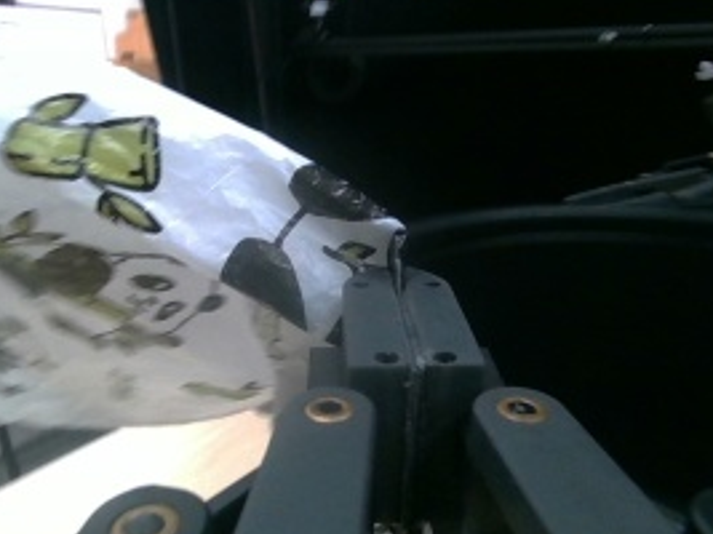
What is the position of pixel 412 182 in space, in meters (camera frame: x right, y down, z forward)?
(0.144, -0.218, 1.514)

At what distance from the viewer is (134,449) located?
0.529m

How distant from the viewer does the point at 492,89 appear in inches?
51.94

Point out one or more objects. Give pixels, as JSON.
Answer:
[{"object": "bag", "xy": [36, 228]}]

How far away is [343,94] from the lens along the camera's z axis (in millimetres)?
1590

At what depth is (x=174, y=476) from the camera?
1.622 ft

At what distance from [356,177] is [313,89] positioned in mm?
282

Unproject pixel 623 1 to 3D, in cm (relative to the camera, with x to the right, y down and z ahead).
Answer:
(51.1, -50.9, 113.1)

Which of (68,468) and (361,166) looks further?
(361,166)

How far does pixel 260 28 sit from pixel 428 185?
23.47 inches

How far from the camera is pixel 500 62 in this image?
1.293 metres

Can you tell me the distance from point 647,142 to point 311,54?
0.864 metres

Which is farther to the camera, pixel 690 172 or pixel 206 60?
pixel 206 60

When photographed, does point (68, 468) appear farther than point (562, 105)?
No

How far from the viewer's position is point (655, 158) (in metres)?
1.159

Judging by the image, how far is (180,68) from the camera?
4.570 feet

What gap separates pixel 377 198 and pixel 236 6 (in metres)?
0.609

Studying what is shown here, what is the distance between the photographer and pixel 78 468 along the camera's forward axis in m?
0.502
